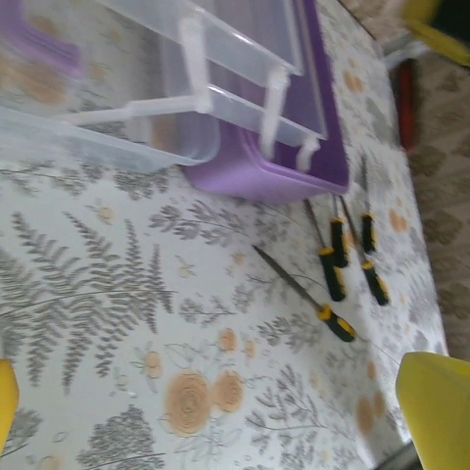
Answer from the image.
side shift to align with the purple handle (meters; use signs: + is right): -0.098
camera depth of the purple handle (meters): 0.233
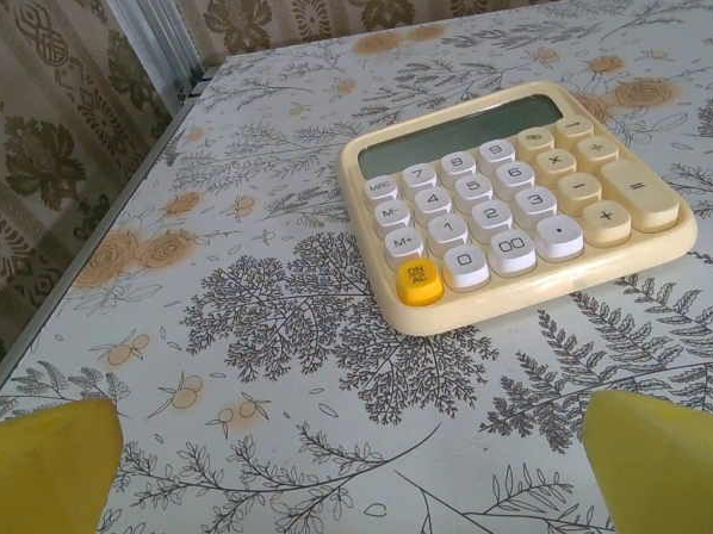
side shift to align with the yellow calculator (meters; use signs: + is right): 0.062
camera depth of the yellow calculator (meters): 0.192
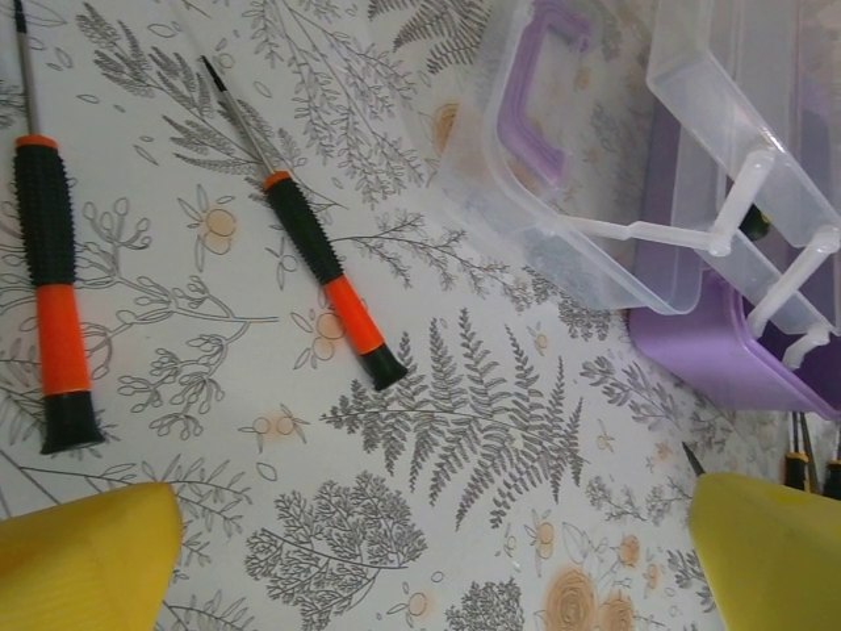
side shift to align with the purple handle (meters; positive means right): 0.066
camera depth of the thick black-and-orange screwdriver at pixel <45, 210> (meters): 0.150
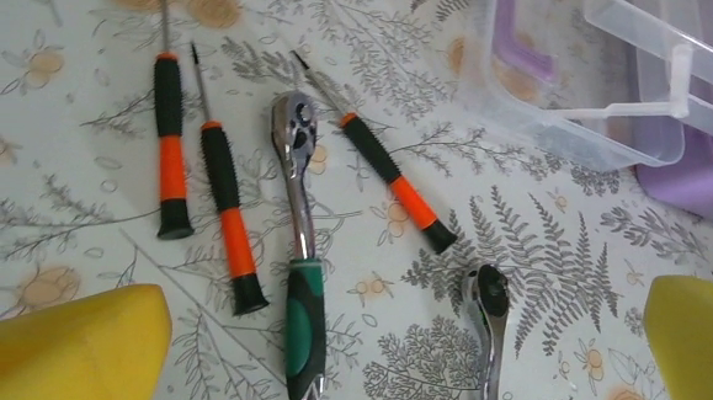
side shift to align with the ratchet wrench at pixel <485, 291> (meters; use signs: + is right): 0.045
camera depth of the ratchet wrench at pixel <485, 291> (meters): 0.261
